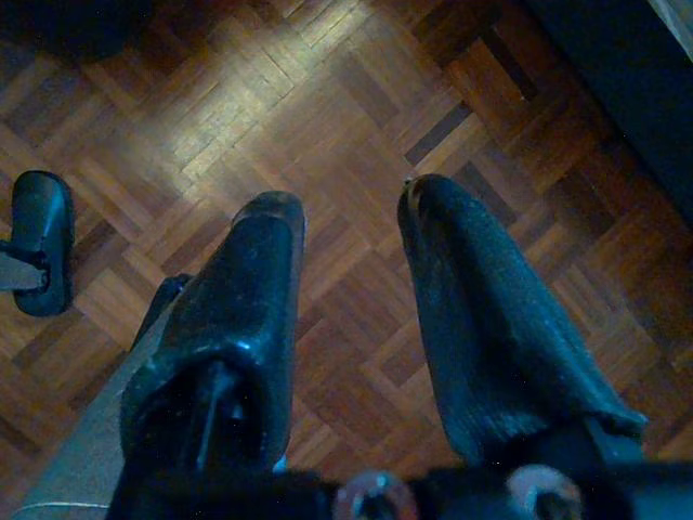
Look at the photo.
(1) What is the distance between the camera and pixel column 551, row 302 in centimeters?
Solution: 6.1
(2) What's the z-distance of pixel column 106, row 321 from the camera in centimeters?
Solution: 64.2
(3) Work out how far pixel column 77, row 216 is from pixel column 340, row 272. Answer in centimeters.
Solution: 39.0
